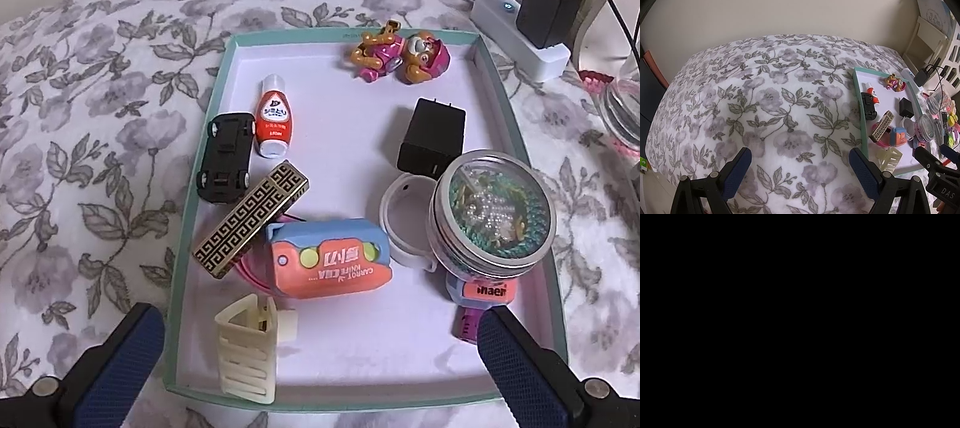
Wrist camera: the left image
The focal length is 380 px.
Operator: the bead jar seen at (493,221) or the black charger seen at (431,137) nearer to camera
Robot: The bead jar
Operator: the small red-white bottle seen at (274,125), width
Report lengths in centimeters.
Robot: About 2.8 centimeters
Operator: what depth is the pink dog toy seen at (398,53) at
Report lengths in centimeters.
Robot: About 29.7 centimeters
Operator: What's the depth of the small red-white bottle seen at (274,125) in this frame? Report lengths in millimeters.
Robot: About 273 millimeters
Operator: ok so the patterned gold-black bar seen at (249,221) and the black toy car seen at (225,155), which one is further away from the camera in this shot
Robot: The black toy car
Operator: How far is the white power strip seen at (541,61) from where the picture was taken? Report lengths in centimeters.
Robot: About 29.6 centimeters
